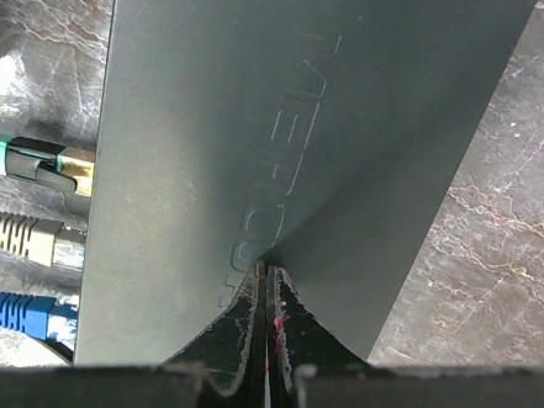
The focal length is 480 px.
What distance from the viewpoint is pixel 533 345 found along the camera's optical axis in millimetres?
197

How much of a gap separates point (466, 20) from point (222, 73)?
0.199 feet

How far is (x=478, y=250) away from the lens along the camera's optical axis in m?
0.177

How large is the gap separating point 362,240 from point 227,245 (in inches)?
1.59

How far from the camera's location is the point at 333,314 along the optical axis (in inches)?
6.16

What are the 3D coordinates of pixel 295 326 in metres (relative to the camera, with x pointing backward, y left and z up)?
(-0.098, -0.005, -0.025)

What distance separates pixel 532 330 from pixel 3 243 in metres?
0.201

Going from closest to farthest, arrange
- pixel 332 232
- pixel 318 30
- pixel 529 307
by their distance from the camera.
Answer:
1. pixel 318 30
2. pixel 332 232
3. pixel 529 307

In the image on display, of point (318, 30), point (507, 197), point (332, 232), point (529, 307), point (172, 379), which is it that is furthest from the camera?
point (529, 307)

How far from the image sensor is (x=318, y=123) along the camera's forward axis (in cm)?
12.8

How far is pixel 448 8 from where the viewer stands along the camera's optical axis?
0.376ft

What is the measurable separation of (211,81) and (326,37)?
3.1 cm

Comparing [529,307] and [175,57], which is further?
[529,307]

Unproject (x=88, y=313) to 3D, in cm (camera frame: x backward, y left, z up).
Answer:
(-15.8, 6.0, -3.6)

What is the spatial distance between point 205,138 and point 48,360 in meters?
0.132

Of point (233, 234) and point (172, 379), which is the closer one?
point (172, 379)

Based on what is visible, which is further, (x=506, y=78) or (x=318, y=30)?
(x=506, y=78)

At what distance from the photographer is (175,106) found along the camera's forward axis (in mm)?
127

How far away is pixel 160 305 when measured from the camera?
15.7cm

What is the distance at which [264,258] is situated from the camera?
148 mm

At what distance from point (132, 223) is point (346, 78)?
0.074 meters

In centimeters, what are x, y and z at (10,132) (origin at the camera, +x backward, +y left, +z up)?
(-15.8, 8.6, 2.3)

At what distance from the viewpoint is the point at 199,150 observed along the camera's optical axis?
0.133 m
